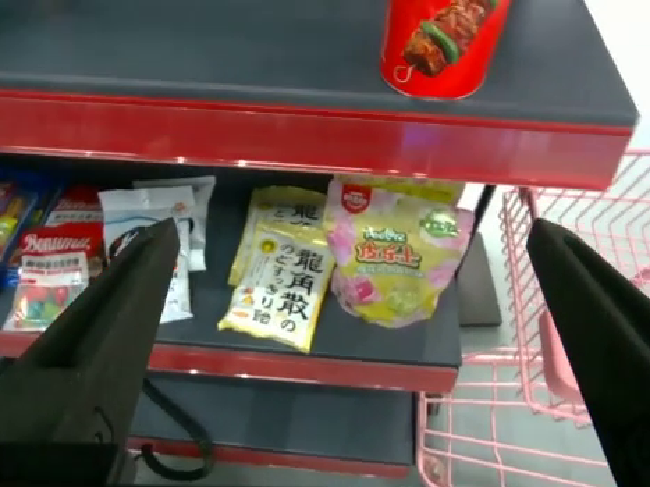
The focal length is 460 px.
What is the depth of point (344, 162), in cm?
35.9
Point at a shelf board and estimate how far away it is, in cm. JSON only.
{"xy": [127, 82], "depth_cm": 33.0}
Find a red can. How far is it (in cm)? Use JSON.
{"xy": [443, 32], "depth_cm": 28.3}
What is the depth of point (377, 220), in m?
0.526
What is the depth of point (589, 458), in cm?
96.8
